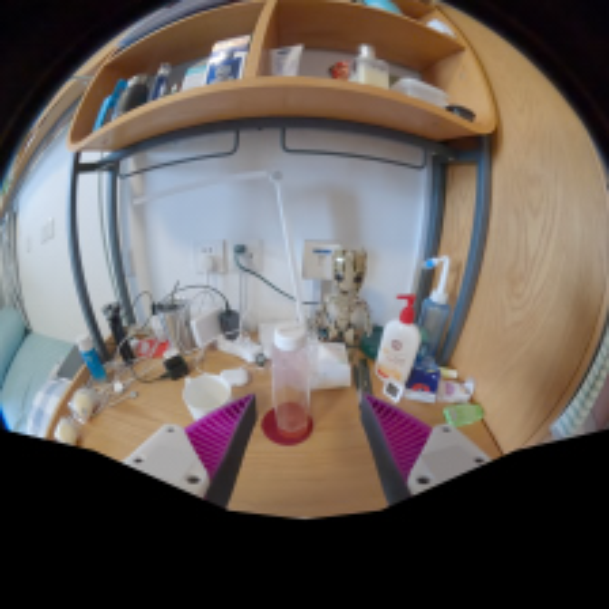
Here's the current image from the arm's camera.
1. Estimate the distance between the camera and the point at (278,498). Report lengths in cm. Format: JSON
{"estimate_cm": 24.0}
2. Taking 80cm as the threshold, is the point at (300,308) beyond it from the camera? Format: JSON
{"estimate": false}
3. Would the point at (278,485) be more than 10cm from the camera in this shot? Format: JSON
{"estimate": true}
4. What's the depth to the point at (311,115) in cm? Format: JSON
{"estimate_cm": 32.0}
5. How far back from the lens is the point at (120,371) in cm? Format: JSON
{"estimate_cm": 41.7}
6. What's the camera's distance to the point at (167,278) in cm? Format: JSON
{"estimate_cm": 55.9}
